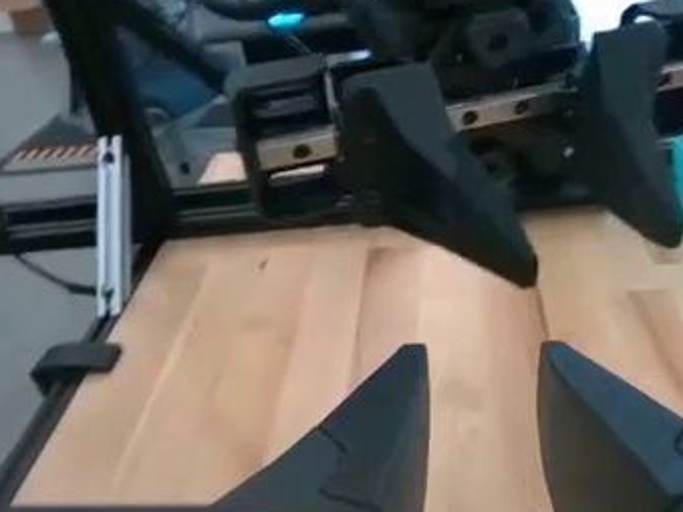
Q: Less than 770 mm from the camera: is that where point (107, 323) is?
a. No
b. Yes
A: b. Yes
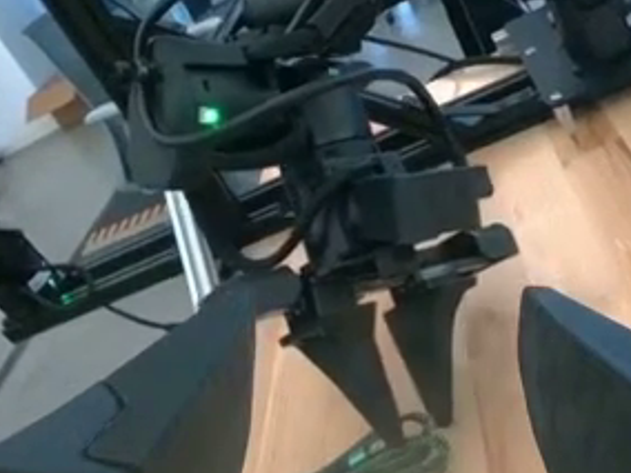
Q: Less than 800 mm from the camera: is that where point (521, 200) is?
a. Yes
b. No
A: a. Yes
